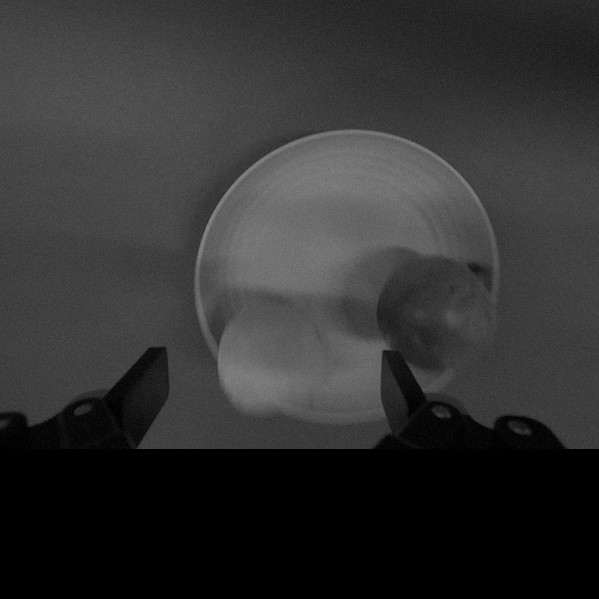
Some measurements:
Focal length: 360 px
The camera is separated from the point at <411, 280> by 10.0 inches.
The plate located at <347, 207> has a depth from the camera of 11.2 inches.
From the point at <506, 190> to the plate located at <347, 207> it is 5.2 inches.
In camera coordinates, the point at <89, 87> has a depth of 10.3 inches.
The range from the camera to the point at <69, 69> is 10.2 inches.
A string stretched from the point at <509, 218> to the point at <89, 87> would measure 13.5 inches.
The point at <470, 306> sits 9.4 inches from the camera.
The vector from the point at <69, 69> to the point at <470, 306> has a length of 12.9 inches.
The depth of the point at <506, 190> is 11.6 inches.
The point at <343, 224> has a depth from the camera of 11.3 inches.
